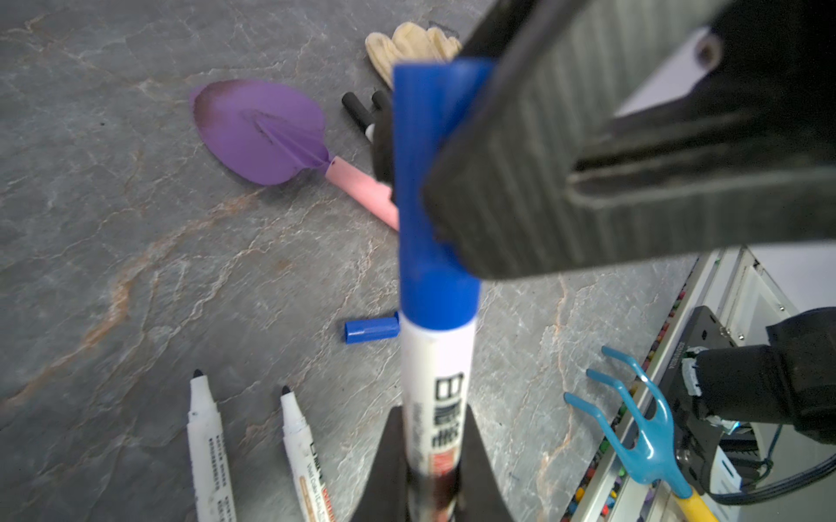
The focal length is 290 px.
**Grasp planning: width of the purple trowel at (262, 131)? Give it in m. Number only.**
0.082

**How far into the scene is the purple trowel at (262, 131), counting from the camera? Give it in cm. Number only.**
19.6

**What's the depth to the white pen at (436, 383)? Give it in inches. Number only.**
2.1

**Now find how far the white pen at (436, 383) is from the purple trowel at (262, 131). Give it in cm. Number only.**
20.6

